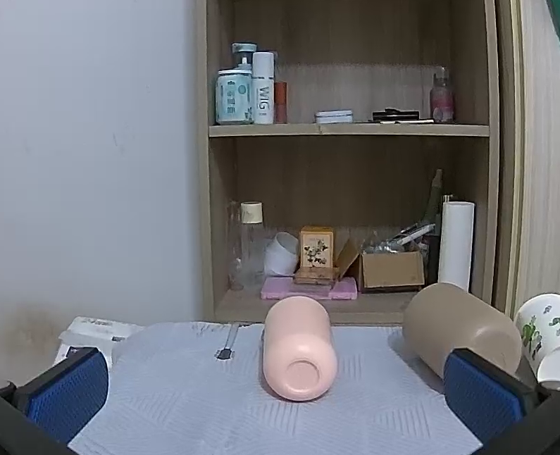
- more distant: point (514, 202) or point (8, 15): Point (8, 15)
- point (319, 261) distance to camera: 103.6 cm
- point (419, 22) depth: 103.1 cm
